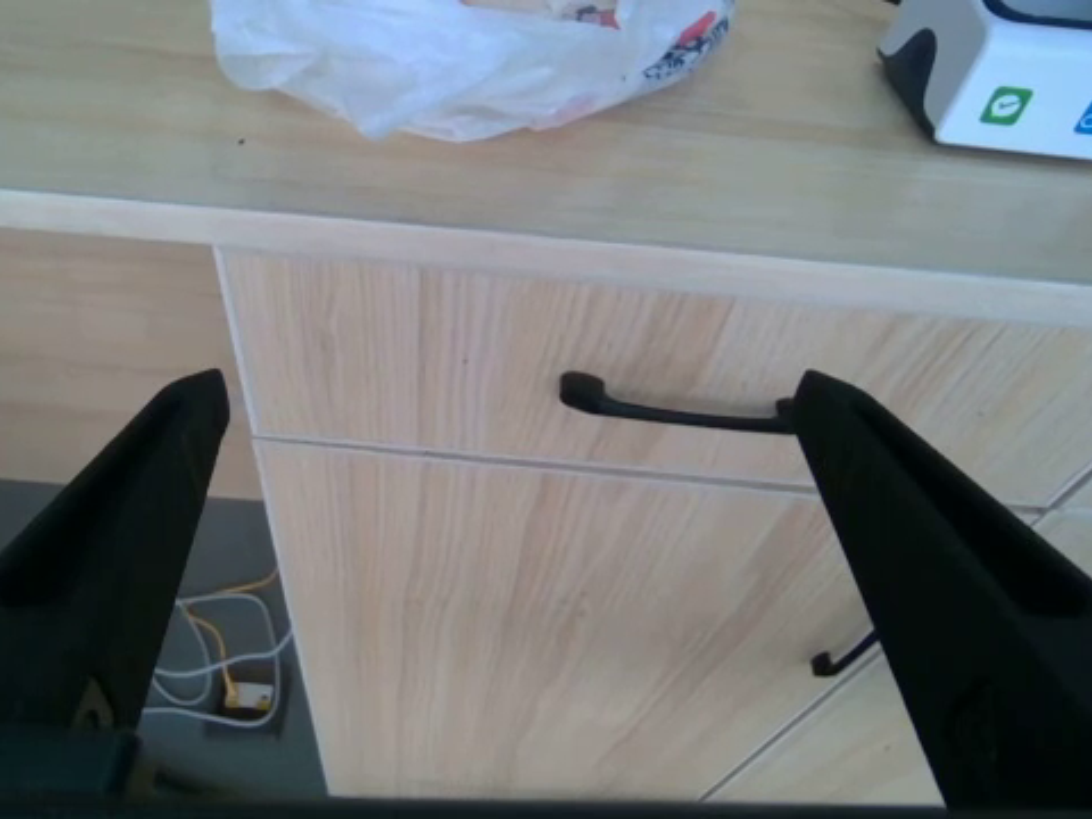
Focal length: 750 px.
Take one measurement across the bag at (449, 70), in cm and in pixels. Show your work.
Real span ≈ 20.5 cm
Endpoints: (224, 70), (692, 70)
Apparent span = 692 - 224 = 468 px
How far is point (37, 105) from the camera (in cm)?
32.6
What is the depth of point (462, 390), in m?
0.370
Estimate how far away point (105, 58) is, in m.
0.362
